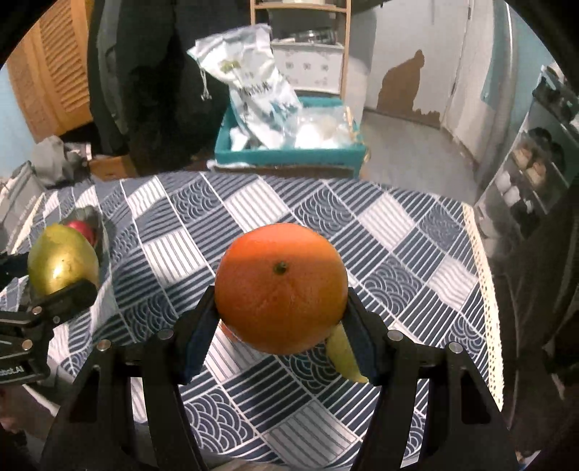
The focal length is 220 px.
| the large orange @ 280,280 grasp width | 2.3 inches. |
